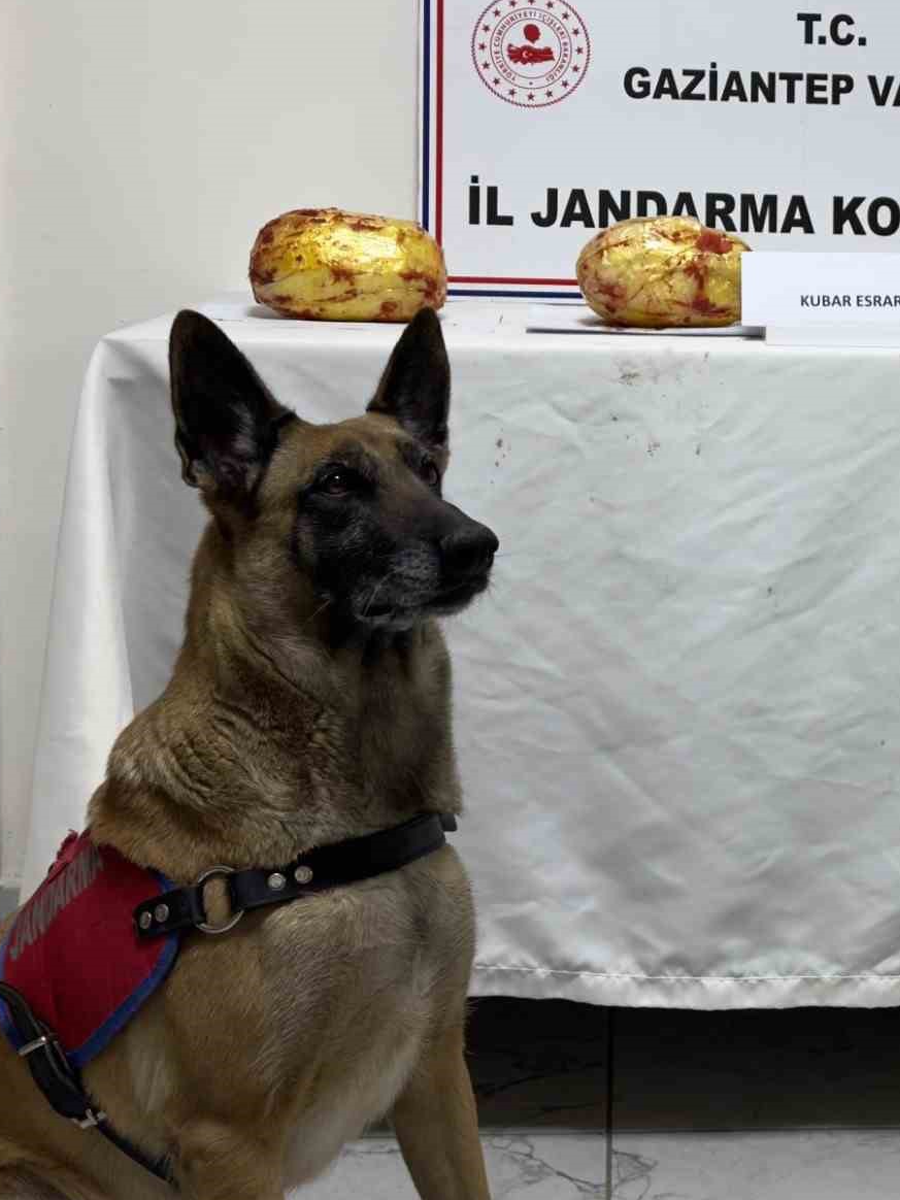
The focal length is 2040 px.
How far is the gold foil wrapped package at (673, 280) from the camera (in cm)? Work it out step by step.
Edge pixels: (576, 272), (741, 272)
Actual size ≈ 18.4 cm
Size in pixels = 741 − 576 = 165 px
Distance = focal length × actual size / size in pixels = 2040 × 18.4 / 165 = 227.5 cm
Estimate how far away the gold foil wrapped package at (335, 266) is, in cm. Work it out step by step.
Edge pixels: (249, 261), (447, 272)
Actual size ≈ 22.0 cm
Size in pixels = √((447 − 249)² + (272 − 261)²) = 198 px
Distance = focal length × actual size / size in pixels = 2040 × 22.0 / 198 = 226.7 cm
